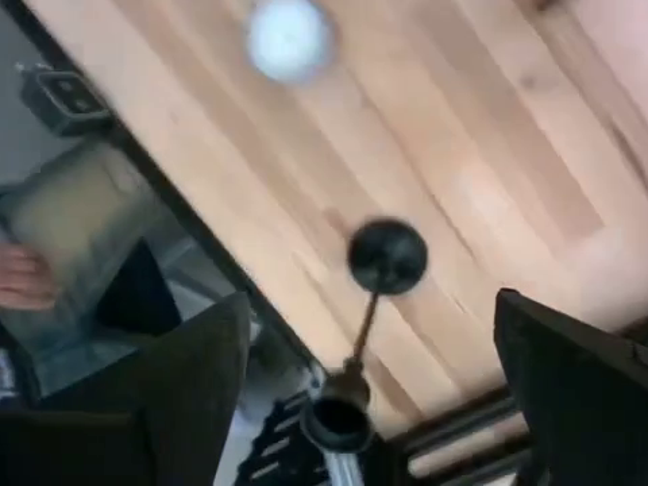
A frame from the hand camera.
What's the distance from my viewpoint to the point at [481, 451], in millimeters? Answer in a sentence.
The distance between the lens and the point at [481, 451] is 406 millimeters.

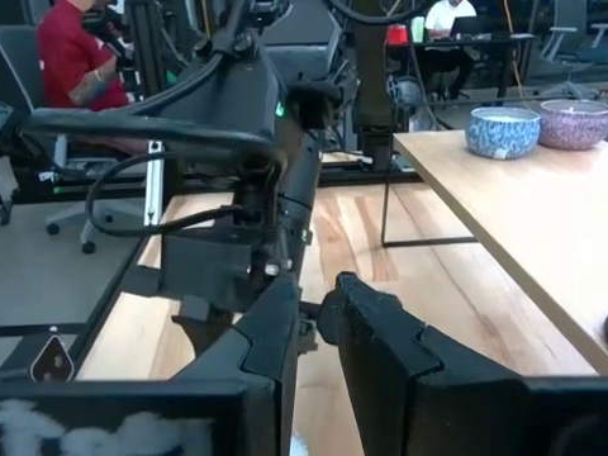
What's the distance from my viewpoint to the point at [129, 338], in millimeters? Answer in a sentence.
The distance between the lens and the point at [129, 338] is 393 millimeters.

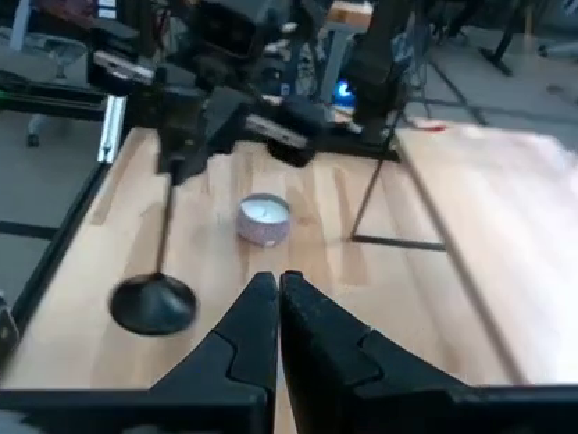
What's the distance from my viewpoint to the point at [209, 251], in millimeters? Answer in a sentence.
The distance between the lens and the point at [209, 251] is 484 millimeters.

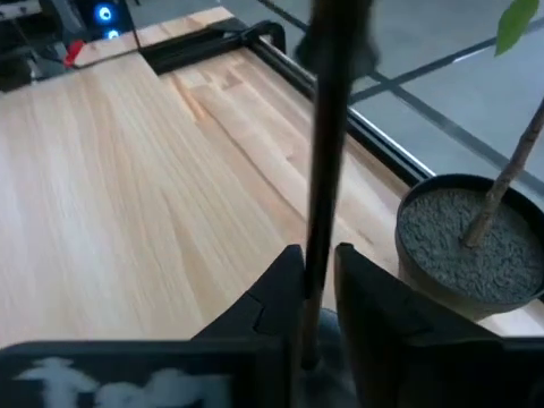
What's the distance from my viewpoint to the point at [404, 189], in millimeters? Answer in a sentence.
The distance between the lens and the point at [404, 189] is 430 millimeters.

